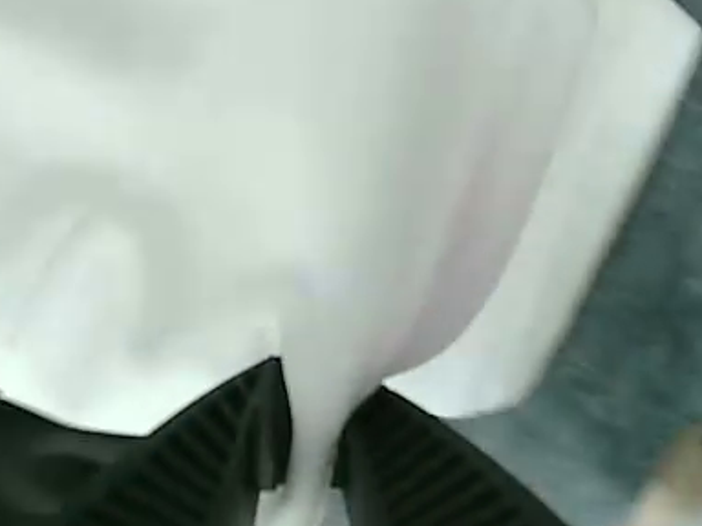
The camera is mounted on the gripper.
**Which is closer to the camera if you compare the spot at (x=640, y=99) and the spot at (x=659, y=483)?
A: the spot at (x=640, y=99)
B: the spot at (x=659, y=483)**
A

**Work out how far the spot at (x=255, y=6) is from the camera's viewpoint.
A: 18cm
B: 11cm
C: 31cm**
A

**What's the camera's distance to the spot at (x=664, y=517)?
A: 48cm
B: 12cm
C: 24cm**
C

**The spot at (x=580, y=263) vs the spot at (x=563, y=13): is the first one nearer the camera?
A: No
B: Yes**
A

**What's the depth of the spot at (x=573, y=176) in this frame?
A: 77cm
B: 38cm
C: 155cm
D: 19cm**
D

